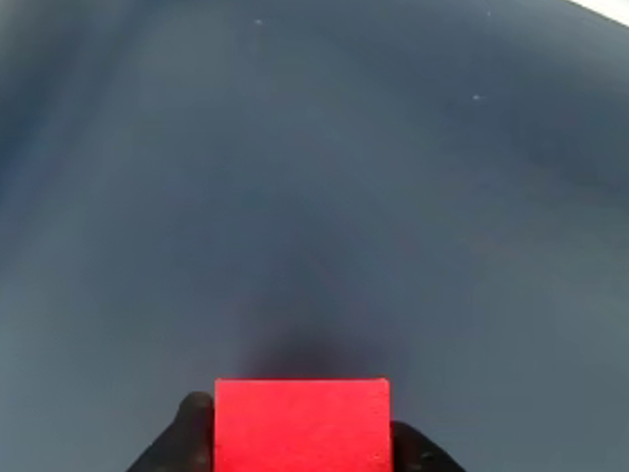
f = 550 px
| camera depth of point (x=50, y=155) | 7.7 in. |
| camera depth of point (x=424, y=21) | 8.3 in. |
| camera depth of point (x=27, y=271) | 7.4 in. |
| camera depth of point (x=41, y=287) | 7.4 in. |
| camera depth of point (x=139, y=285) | 7.5 in. |
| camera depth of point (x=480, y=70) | 8.2 in. |
